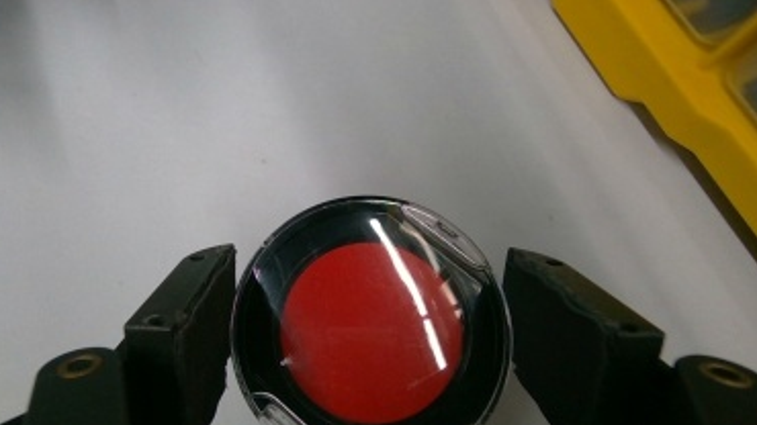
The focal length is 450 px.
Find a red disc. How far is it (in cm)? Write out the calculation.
Position in the image: (371, 329)
Edge pixels: (281, 333), (461, 333)
Span in pixels = 461 - 281 = 180 px
Real span ≈ 3.2 cm
Distance from the camera = focal length · real span / span in pixels = 450 · 3.2 / 180 = 8.0 cm
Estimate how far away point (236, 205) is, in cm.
15.9
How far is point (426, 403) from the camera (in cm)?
7.6
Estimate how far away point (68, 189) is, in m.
0.161
